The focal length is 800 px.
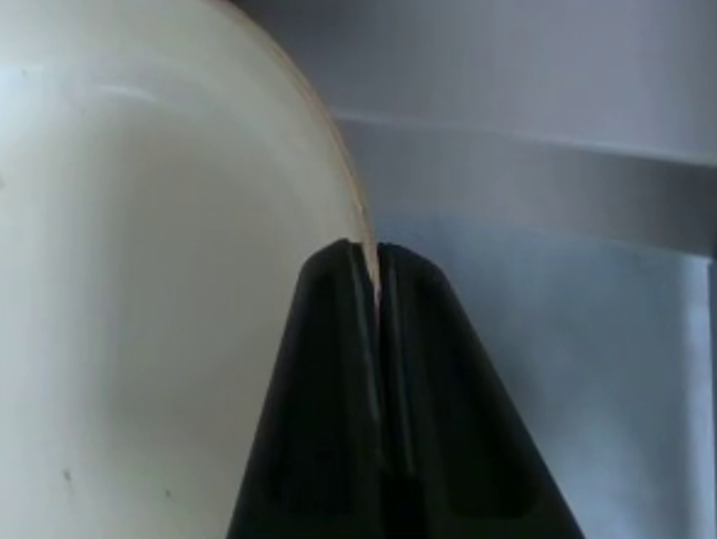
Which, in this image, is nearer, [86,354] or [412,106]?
[86,354]

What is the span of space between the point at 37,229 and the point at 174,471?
6.1 centimetres

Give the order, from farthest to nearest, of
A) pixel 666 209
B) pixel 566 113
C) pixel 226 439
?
pixel 666 209 > pixel 566 113 > pixel 226 439

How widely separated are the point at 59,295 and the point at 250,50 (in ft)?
0.229

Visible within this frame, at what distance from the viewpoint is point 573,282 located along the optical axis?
834 millimetres

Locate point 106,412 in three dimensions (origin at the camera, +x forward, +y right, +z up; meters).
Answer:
(0.168, -0.054, -0.031)

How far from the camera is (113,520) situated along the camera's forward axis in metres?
0.165

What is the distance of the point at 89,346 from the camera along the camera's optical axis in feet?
0.558

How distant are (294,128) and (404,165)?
2.011 ft

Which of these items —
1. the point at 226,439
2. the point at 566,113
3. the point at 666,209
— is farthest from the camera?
the point at 666,209

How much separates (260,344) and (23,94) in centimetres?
7.6

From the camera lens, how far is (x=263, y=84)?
148 mm

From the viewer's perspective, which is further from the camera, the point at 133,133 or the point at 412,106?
the point at 412,106

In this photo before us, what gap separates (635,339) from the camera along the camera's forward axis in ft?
2.692

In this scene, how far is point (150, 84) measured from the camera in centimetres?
16.4

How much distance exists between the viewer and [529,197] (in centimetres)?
74.8

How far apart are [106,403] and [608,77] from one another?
410 mm

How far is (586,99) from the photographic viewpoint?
494 millimetres

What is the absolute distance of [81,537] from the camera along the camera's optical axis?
0.544 ft

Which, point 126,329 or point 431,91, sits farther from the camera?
point 431,91

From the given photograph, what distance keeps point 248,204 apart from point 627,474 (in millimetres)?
756

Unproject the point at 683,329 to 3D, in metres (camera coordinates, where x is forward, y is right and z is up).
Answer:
(0.808, 0.322, -0.060)

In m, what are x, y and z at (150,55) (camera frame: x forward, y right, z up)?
(0.160, -0.042, 0.043)
